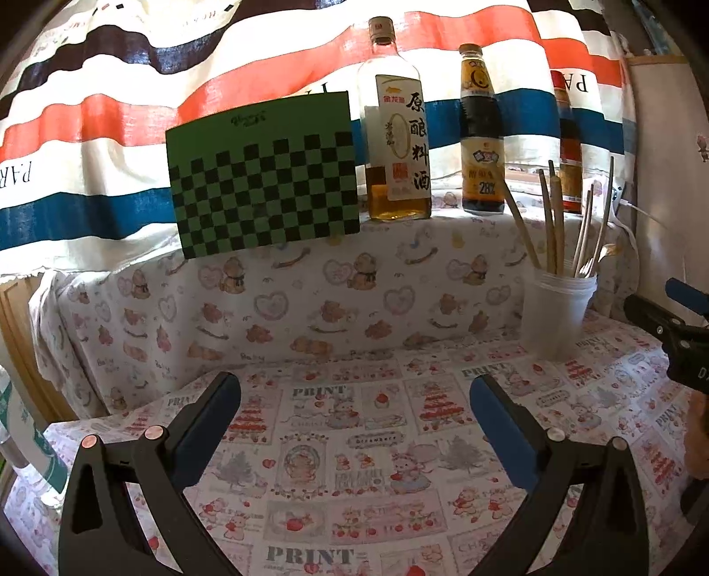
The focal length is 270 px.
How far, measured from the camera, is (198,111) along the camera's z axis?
23.6cm

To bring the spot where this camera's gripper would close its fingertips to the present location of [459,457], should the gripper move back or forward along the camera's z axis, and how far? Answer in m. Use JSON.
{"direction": "forward", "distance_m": 0.037}

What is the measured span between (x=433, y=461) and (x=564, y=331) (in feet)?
0.660

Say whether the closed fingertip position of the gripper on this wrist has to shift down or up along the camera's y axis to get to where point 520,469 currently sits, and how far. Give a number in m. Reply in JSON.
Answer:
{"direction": "down", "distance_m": 0.018}

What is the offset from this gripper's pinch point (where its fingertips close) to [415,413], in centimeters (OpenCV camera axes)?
(5.5, 6.8, 8.9)

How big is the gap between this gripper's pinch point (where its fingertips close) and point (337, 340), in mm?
170

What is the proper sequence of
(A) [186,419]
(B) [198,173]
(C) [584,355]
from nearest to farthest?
(A) [186,419] < (B) [198,173] < (C) [584,355]

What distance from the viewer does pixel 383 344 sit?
308 mm

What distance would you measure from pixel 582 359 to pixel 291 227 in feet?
1.176

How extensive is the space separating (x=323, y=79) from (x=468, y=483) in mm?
434

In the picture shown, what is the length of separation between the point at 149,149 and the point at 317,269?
27.0cm

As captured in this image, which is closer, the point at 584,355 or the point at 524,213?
the point at 584,355

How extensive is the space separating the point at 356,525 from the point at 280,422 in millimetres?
120

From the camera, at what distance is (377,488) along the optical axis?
15.4 centimetres

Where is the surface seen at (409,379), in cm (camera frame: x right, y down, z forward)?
(5.7, 8.5, 26.4)

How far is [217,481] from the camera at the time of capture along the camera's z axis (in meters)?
0.156

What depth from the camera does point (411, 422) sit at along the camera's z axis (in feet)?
0.688

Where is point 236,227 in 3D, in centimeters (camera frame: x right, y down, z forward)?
(-10.5, -6.1, 22.4)

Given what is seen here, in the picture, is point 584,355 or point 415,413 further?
point 584,355

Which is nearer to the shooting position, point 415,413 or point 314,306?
point 415,413

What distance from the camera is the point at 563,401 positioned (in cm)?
18.9

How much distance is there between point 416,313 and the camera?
0.973 ft

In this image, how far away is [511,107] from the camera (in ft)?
0.796

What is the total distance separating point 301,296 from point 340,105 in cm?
18.5

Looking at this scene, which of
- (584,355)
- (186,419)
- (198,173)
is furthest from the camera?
(584,355)

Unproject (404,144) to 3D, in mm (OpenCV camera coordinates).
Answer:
(53, -155, 243)

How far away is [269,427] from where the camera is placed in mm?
214
